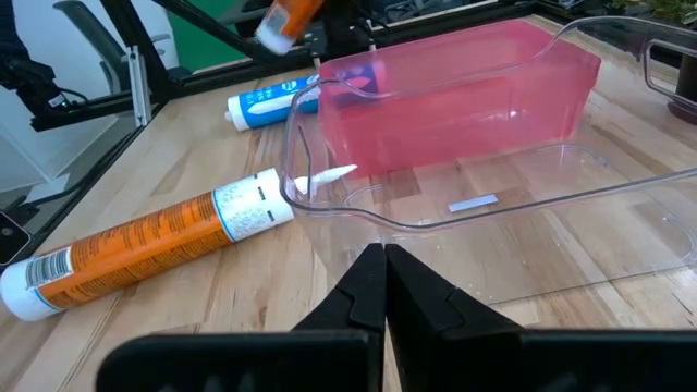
- How much space is there between your fingertips and the orange sealant tube near 59,279, in m?
- 0.272 meters
